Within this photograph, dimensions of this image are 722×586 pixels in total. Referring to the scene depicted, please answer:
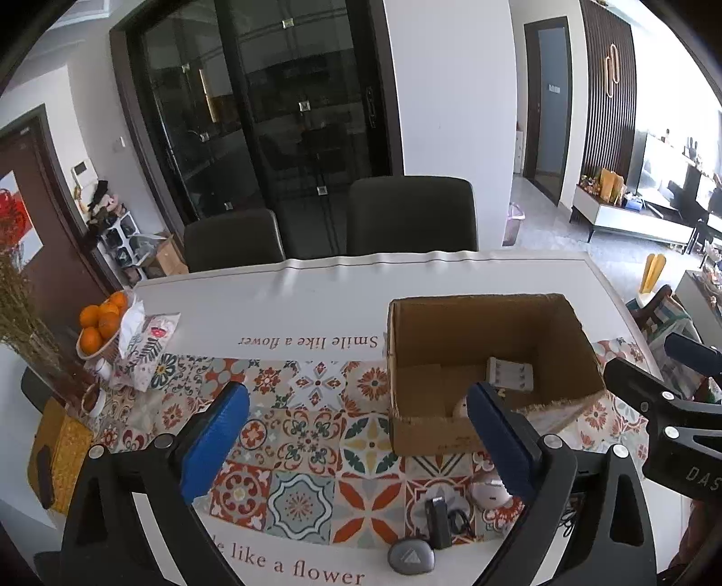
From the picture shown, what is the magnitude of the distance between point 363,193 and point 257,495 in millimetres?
764

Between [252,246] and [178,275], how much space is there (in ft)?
0.913

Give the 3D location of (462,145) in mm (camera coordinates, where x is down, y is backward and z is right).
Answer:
(-801, -1140, 520)

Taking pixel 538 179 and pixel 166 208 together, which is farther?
pixel 538 179

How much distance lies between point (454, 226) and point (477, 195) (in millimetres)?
787

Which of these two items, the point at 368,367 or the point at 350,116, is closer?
the point at 368,367

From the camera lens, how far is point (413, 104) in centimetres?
102.1

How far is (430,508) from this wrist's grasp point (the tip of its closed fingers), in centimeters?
25.5

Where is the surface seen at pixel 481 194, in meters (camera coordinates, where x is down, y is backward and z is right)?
(-0.610, -1.322, 0.672)

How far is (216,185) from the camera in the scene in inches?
60.35

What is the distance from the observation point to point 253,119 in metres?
1.180

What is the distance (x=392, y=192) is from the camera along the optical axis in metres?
0.746

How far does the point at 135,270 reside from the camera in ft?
5.008

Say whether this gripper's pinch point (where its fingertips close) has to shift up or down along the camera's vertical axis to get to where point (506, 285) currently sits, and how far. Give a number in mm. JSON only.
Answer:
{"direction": "up", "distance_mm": 80}

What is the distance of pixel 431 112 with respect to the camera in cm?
104.2

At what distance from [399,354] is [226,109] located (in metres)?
1.626

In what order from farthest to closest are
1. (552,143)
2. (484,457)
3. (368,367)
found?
(552,143) > (368,367) > (484,457)

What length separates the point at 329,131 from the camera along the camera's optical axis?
1.248 metres

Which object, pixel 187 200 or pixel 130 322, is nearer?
pixel 130 322

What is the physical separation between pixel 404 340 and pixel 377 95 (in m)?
1.280

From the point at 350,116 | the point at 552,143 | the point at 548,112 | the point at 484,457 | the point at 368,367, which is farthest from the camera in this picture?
the point at 552,143

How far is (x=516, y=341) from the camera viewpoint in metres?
0.359

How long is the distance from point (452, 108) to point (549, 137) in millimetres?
2602

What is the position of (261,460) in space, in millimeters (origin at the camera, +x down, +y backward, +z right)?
(227, -347, -142)

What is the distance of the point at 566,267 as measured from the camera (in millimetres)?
546

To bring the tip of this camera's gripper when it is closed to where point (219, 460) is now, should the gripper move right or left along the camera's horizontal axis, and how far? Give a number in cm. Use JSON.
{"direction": "left", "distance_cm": 4.8}

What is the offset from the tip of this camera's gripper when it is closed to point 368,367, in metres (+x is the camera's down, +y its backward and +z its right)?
(0.065, -0.314, 0.018)
